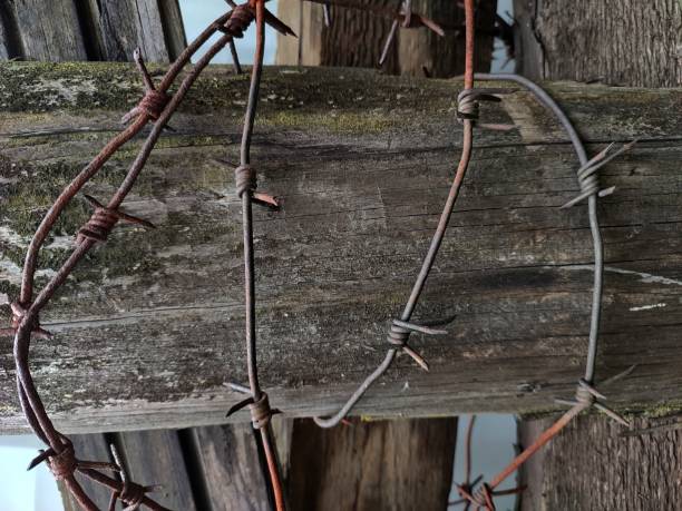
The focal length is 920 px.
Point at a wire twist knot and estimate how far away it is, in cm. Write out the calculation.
Location: (105, 222)
Edges: (78, 231), (153, 224)
Apparent size = √((153 - 78)² + (231 - 224)²) = 75 px
Actual size ≈ 2.8 cm
Depth = focal length × actual size / apparent size = 920 × 2.8 / 75 = 34.3 cm
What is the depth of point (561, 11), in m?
0.491
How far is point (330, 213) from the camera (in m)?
0.385
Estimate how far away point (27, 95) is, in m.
0.387
